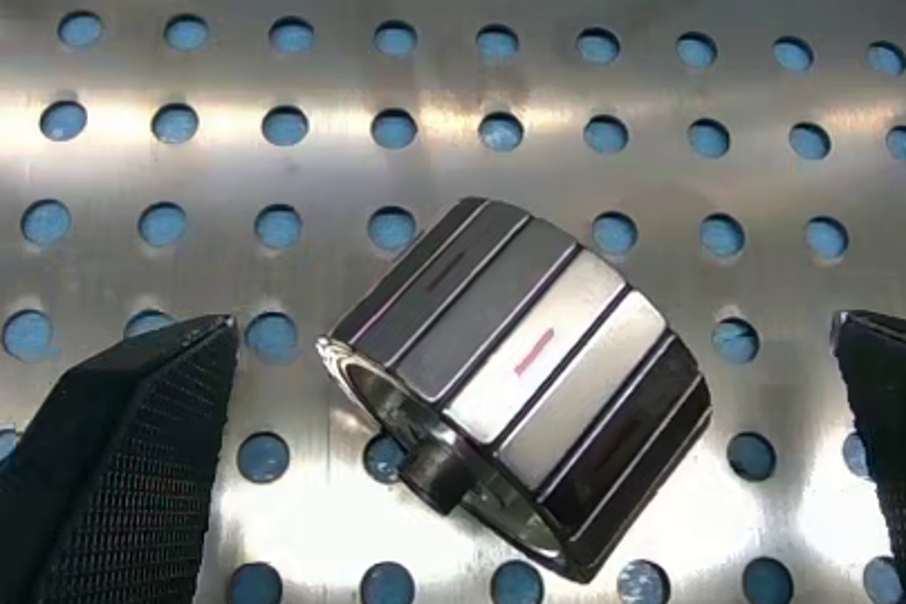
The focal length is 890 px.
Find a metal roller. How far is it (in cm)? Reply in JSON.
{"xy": [543, 398], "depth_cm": 9.3}
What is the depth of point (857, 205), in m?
0.137
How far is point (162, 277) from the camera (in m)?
0.123
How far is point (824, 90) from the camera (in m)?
0.144
